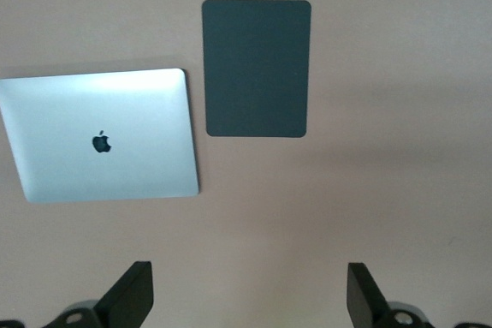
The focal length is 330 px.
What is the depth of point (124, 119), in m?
0.531
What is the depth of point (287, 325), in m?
0.652
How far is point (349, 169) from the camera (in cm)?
56.3
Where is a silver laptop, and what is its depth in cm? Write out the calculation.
Location: (93, 137)
Opposite edges: (10, 143), (190, 131)
Size in the image = sqrt((190 - 10)^2 + (143 - 131)^2) = 180 px
Actual size ≈ 30.4 cm
Distance from the camera = focal length * actual size / size in the image = 330 * 30.4 / 180 = 55.7 cm
